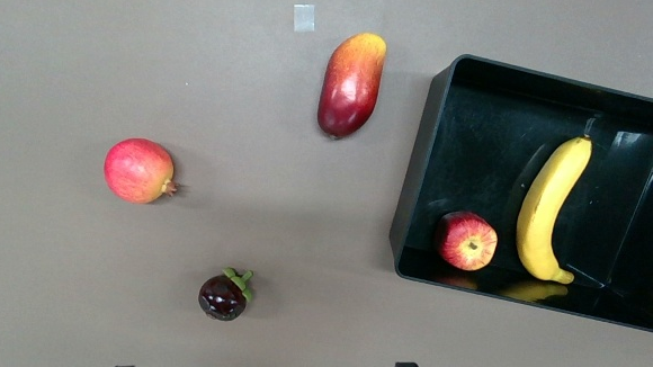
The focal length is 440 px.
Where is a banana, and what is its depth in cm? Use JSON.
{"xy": [564, 168], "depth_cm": 51.6}
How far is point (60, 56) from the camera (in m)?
0.530
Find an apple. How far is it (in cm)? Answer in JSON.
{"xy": [464, 239], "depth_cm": 50.7}
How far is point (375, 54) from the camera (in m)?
0.482
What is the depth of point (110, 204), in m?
0.571
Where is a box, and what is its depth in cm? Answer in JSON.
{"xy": [497, 117], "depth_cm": 53.7}
